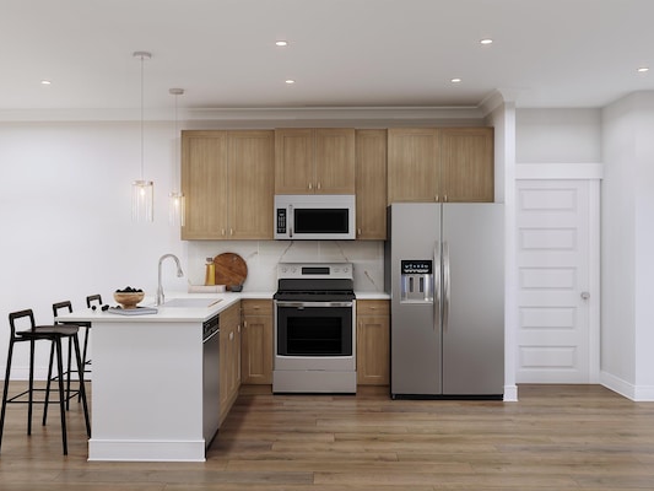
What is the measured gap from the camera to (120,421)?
3480 mm

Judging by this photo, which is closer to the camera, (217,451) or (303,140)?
(217,451)

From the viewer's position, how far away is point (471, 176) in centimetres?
540

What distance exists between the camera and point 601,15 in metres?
3.36

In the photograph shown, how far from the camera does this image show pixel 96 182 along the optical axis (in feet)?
18.5

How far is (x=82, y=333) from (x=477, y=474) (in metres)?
4.06

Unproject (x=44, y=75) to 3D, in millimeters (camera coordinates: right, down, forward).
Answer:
(-2295, -1382, 4405)

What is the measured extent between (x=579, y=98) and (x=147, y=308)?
428cm

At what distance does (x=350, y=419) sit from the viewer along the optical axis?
14.4 feet

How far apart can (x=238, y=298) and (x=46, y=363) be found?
2.26 metres

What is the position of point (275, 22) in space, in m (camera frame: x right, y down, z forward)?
(-0.32, -1.38, 3.41)

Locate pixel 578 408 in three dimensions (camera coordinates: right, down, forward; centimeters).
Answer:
(212, 137, 476)

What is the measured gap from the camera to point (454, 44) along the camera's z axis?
3854mm

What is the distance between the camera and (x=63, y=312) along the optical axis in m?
6.05

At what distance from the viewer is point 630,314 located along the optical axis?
5084mm

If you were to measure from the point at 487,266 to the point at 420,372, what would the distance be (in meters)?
1.12

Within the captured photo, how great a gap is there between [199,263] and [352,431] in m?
2.56

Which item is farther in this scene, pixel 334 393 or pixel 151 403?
pixel 334 393

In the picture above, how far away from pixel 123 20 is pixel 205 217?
2393 mm

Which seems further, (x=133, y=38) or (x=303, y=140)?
(x=303, y=140)

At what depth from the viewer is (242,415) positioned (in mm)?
4453
